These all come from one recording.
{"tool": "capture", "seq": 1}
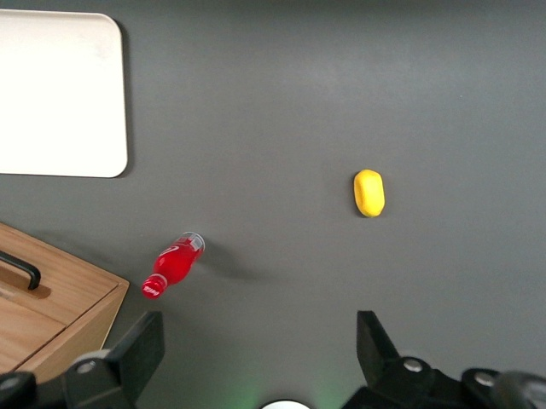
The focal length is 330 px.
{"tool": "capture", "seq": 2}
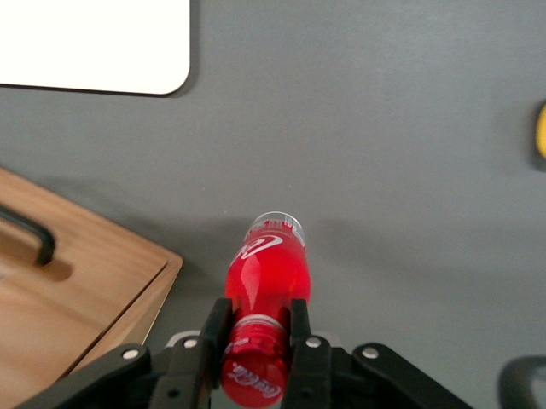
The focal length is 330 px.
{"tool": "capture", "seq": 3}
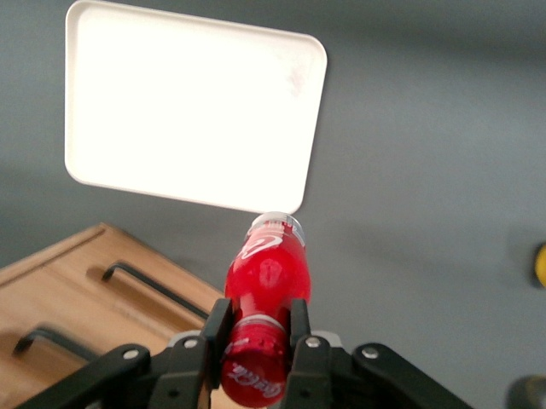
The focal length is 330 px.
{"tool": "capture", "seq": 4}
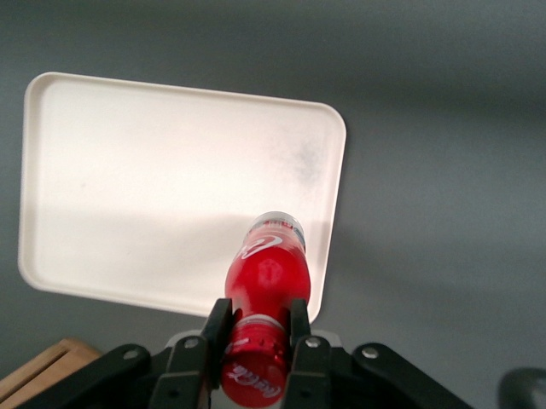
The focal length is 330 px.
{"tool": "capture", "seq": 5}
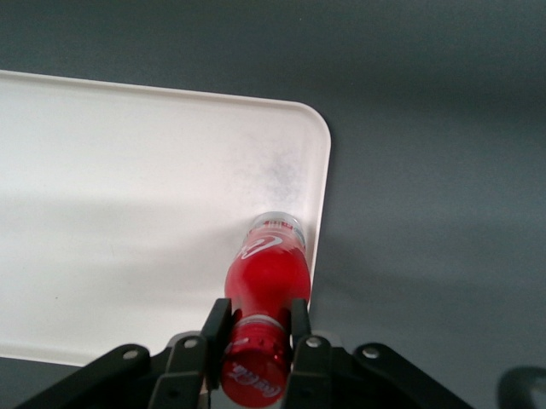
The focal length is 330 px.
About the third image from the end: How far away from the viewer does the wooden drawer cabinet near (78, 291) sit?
38.9 cm
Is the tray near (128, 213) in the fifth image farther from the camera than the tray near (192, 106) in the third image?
no
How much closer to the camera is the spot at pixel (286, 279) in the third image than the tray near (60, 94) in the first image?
39.1 cm
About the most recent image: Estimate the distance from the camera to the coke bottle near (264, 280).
16.1 cm
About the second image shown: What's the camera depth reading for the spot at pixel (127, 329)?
27.8 cm
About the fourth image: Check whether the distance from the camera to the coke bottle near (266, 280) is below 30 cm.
yes
